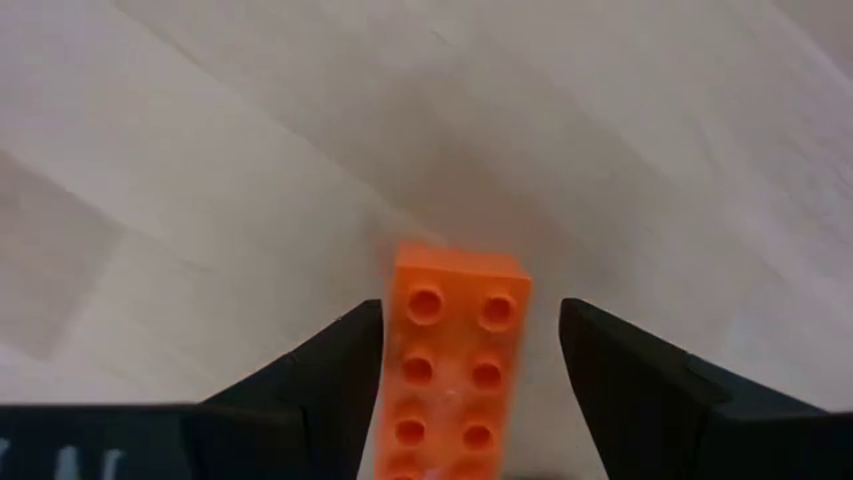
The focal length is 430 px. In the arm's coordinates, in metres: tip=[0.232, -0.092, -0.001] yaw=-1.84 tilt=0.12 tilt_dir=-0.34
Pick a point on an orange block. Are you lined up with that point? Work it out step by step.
Orange block: at (460, 294)
Going straight down, the gripper lands at: (470, 316)
Gap right in the image ≈ -0.004 m
Gap up in the image ≈ 0.011 m
Image right, in the arm's axes = (cos(yaw), sin(yaw)) = (cos(-1.84), sin(-1.84)) = (-0.266, -0.964)
Image up, in the arm's axes = (-sin(yaw), cos(yaw)) = (0.964, -0.266)
Move = gap right · image right + gap up · image up = -0.004 · (-0.266, -0.964) + 0.011 · (0.964, -0.266) = (0.012, 0.001) m
Goal = tip + move = (0.232, -0.092) + (0.012, 0.001) = (0.244, -0.091) m
Distance to move = √(0.012² + 0.001²) = 0.012 m
Lined up (within 0.02 m)? 0.012 < 0.02, so yes
